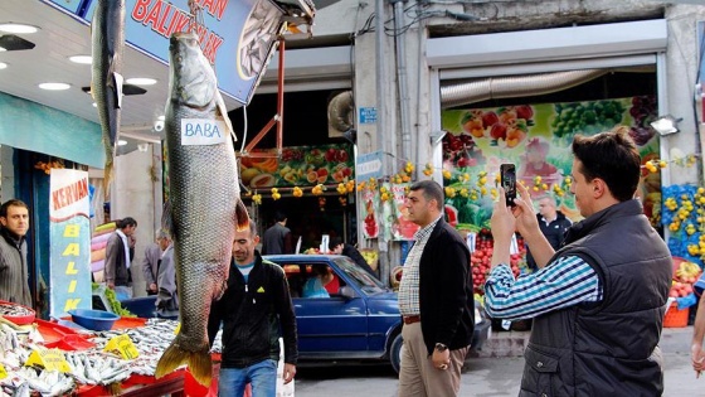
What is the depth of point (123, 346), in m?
6.547
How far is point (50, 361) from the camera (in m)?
5.697
